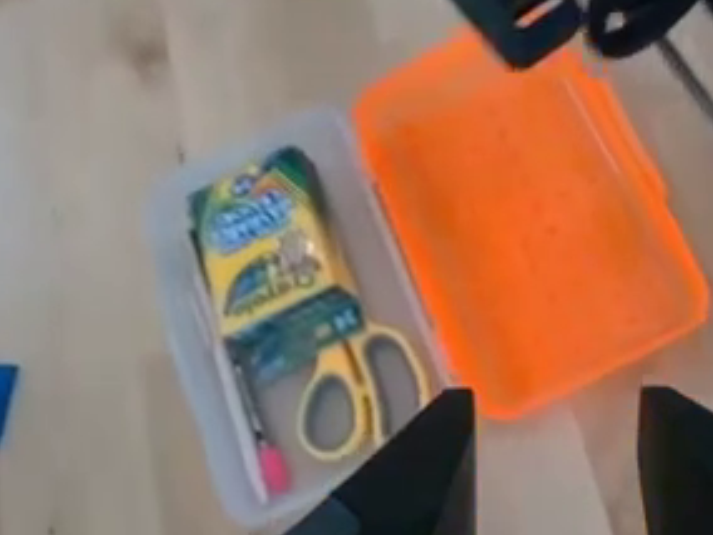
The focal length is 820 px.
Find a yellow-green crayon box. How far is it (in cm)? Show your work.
Location: (257, 242)
Edges: (239, 171), (303, 364)
Size in the image = √((303 − 239)² + (364 − 171)²) = 203 px
Actual size ≈ 11.8 cm
Depth = focal length × actual size ÷ size in the image = 820 × 11.8 ÷ 203 = 47.7 cm
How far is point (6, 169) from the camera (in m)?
0.54
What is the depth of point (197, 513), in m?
0.44
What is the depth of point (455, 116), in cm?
49.7
